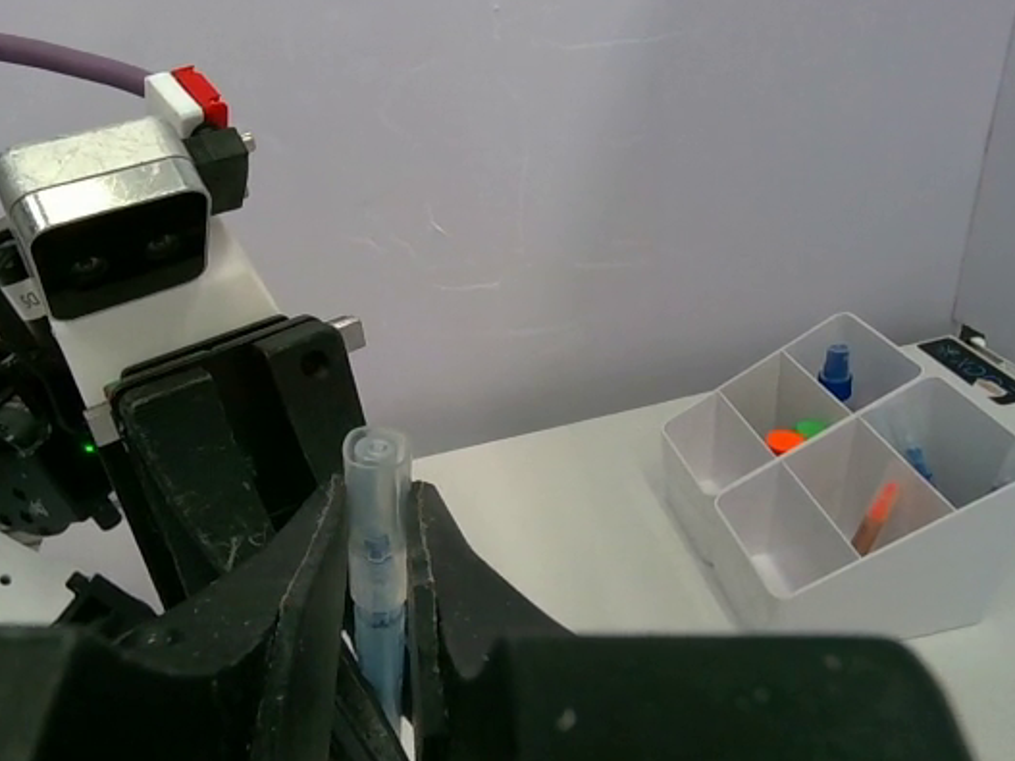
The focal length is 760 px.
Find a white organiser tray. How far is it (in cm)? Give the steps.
Location: (771, 521)
Edges: (774, 355), (942, 629)
Span in the image = √((942 − 774)² + (629 − 355)²) = 321 px
True span ≈ 21.4 cm
Depth = focal length × true span / span in the image = 760 × 21.4 / 321 = 50.7 cm
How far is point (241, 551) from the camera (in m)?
0.183
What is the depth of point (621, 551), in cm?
58.9
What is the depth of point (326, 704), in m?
0.103
